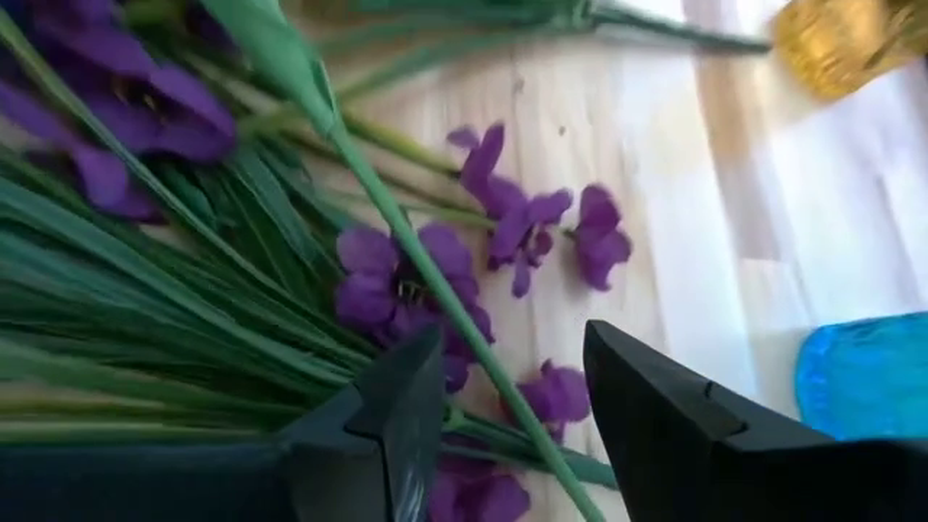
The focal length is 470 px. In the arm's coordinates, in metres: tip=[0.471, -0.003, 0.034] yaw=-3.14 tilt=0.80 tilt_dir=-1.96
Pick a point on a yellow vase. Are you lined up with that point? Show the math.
Yellow vase: pixel (846, 41)
Going straight down, the gripper lands at: (481, 358)
Error right in the image ≈ 0.194 m
Error up in the image ≈ 0.171 m
Image right, in the arm's axes = (cos(yaw), sin(yaw)) = (cos(-3.14), sin(-3.14)) = (-1.000, -0.002)
Image up, in the arm's axes = (-sin(yaw), cos(yaw)) = (0.002, -1.000)
Move = error right × image right + error up × image up = 0.194 × (-1.000, -0.002) + 0.171 × (0.002, -1.000) = (-0.194, -0.171) m
Goal = tip + move = (0.471, -0.003) + (-0.194, -0.171) = (0.277, -0.174) m
Distance to move = √((-0.194)² + (-0.171)²) = 0.259 m
Lined up (within 0.02 m)? 0.259 ≥ 0.02, so no
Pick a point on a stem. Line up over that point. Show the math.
Stem: pixel (648, 22)
Going straight down, the gripper lands at: (481, 358)
Error right in the image ≈ 0.085 m
Error up in the image ≈ 0.161 m
Image right, in the arm's axes = (cos(yaw), sin(yaw)) = (cos(-3.14), sin(-3.14)) = (-1.000, -0.002)
Image up, in the arm's axes = (-sin(yaw), cos(yaw)) = (0.002, -1.000)
Move = error right × image right + error up × image up = 0.085 × (-1.000, -0.002) + 0.161 × (0.002, -1.000) = (-0.085, -0.161) m
Goal = tip + move = (0.471, -0.003) + (-0.085, -0.161) = (0.386, -0.164) m
Distance to move = √((-0.085)² + (-0.161)²) = 0.182 m
Lined up already (within 0.02 m)? 0.182 ≥ 0.02, so no
